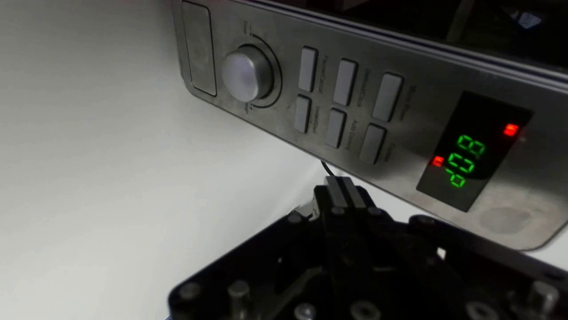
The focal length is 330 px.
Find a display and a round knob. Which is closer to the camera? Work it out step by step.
Display: pixel (488, 121), depth ≈ 12.7 cm
Round knob: pixel (247, 74), depth ≈ 18.4 cm
Compare the depths: 12.7 < 18.4
Closer: display
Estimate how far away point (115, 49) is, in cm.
20.9
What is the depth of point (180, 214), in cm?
34.3
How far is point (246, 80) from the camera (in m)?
0.19
